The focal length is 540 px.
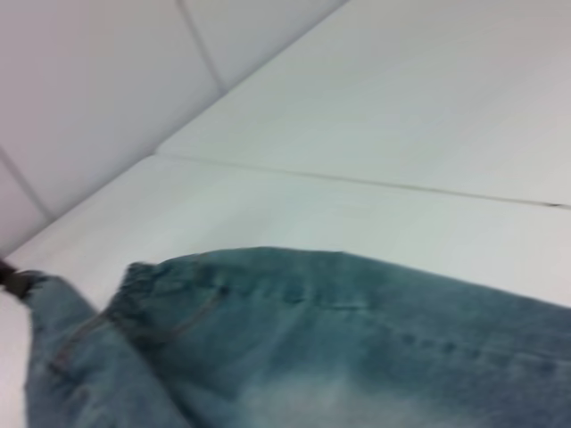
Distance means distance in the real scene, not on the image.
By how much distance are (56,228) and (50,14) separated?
1.076 feet

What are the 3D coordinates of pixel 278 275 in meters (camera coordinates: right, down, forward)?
(-0.011, 0.053, 0.476)

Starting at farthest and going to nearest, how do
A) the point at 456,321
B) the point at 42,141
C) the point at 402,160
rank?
1. the point at 42,141
2. the point at 402,160
3. the point at 456,321

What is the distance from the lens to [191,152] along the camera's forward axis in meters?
0.896

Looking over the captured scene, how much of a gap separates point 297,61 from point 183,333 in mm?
715

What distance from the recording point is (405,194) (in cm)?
53.9

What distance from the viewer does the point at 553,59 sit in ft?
2.032

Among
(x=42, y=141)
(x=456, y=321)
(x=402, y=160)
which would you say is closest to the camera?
(x=456, y=321)

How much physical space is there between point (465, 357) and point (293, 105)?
1.954ft

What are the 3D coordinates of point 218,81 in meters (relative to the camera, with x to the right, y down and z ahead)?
(-0.140, -0.257, 1.040)

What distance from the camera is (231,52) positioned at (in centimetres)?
103.4

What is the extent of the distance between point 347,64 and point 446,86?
26.5cm

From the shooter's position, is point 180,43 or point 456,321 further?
point 180,43

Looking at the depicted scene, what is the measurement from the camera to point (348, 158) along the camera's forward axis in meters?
0.651

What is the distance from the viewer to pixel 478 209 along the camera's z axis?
47.2cm

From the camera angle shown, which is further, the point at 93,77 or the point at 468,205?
the point at 93,77

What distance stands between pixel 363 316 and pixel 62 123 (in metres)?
0.668

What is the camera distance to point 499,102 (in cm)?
59.6

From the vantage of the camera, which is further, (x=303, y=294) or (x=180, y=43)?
(x=180, y=43)

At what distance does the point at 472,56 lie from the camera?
2.373 feet

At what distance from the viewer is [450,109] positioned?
63.4 cm

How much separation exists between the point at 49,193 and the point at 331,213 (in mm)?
542

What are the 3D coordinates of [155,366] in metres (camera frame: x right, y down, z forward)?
(-0.112, 0.126, 0.451)
